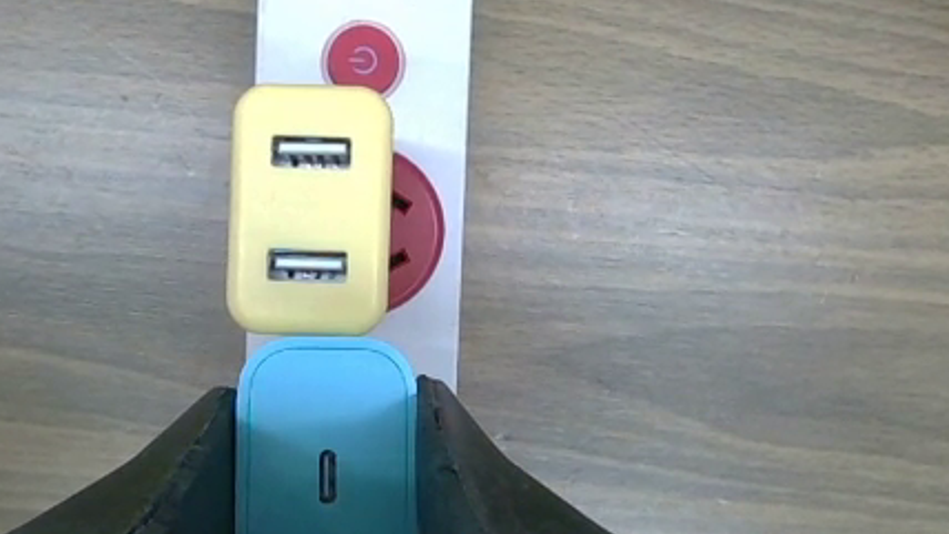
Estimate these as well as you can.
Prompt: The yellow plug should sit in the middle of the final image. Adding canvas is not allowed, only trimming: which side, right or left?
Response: right

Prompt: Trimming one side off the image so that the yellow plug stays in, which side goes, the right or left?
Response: right

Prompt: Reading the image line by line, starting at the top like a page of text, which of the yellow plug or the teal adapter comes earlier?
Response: the yellow plug

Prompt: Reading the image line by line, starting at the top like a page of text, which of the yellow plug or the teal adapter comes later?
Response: the teal adapter

